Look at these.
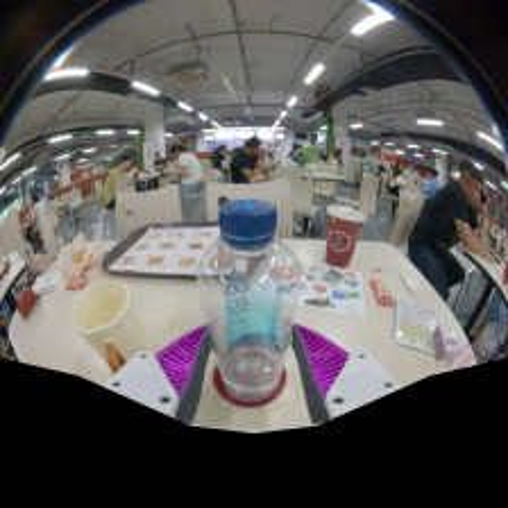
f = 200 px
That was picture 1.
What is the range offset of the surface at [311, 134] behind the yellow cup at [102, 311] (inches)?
248.5 inches farther.

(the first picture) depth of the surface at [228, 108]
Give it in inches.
About 234.6 inches from the camera.

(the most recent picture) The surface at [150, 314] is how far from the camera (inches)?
It's 11.7 inches away.

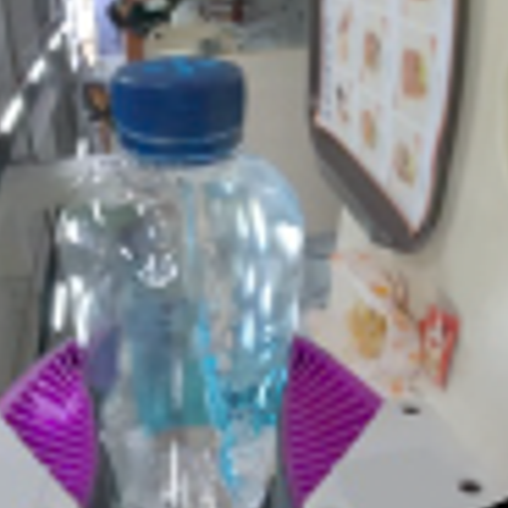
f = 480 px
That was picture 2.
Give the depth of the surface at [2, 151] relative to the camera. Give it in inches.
Maybe 206.0 inches.

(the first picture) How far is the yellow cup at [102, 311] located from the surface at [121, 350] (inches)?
approx 3.3 inches

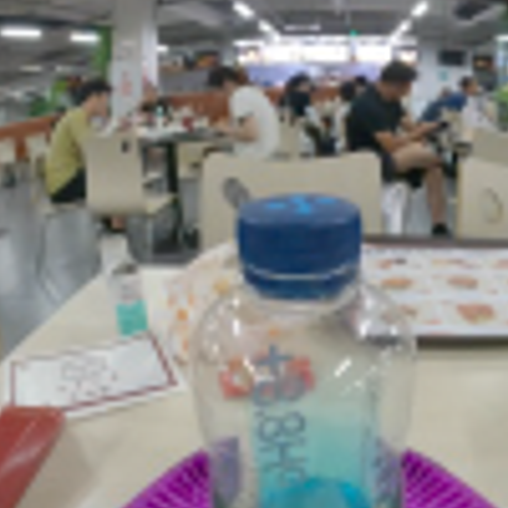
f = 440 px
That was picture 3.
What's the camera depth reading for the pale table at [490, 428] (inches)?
That's 11.2 inches.

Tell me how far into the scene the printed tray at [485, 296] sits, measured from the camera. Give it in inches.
The camera is 18.5 inches from the printed tray at [485, 296].

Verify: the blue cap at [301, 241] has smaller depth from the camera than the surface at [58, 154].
yes

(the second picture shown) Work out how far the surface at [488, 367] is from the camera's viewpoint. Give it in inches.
It's about 13.8 inches away.

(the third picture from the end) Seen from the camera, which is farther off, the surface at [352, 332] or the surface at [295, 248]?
The farther one is the surface at [295, 248].

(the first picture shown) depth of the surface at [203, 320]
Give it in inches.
The surface at [203, 320] sits about 11.6 inches away.

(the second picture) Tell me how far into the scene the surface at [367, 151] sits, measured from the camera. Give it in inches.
Maybe 19.8 inches.

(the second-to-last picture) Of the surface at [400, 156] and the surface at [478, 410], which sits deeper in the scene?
The surface at [400, 156] is the farther one.

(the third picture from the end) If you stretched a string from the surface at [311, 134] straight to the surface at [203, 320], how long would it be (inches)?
Roughly 320.2 inches in a straight line.

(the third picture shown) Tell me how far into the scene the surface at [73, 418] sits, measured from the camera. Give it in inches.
The surface at [73, 418] sits about 13.1 inches away.

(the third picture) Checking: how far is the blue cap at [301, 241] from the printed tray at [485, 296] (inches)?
Looks like 18.4 inches.

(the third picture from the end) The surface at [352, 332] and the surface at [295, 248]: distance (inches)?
That's roughly 11.1 inches.

